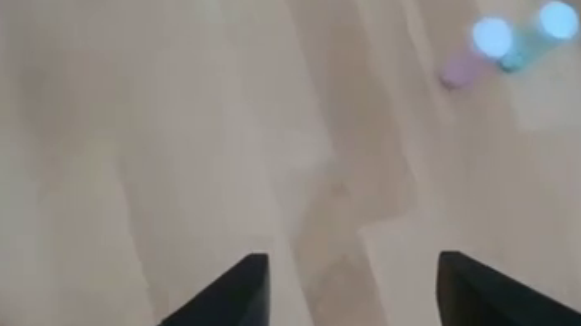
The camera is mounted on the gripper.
### Which way, right or left, should the robot turn its wrist to bring the white cap @ x=490, y=32 to the middle of the picture?
right

### If this photo were mirrored horizontally, on which side of the gripper would the small bottle @ x=553, y=28 appear, left or right?
left

### Suppose the picture were reflected as in a mirror. Where would the gripper sit relative to the small bottle @ x=553, y=28, left or right?
right

